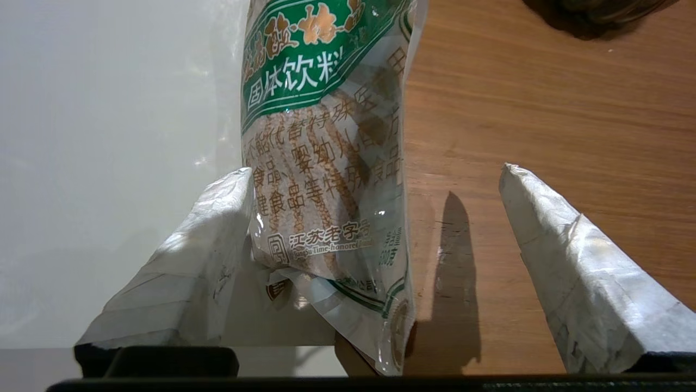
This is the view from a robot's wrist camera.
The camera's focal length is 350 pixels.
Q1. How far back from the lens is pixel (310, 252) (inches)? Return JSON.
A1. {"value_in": 8.0}

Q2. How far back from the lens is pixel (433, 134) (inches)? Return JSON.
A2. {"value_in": 6.3}

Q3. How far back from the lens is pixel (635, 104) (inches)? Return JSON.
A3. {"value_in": 7.3}

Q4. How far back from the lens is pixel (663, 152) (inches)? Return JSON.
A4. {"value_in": 7.1}

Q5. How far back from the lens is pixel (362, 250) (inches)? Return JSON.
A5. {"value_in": 6.7}

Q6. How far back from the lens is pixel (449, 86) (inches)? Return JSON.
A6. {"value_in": 6.6}

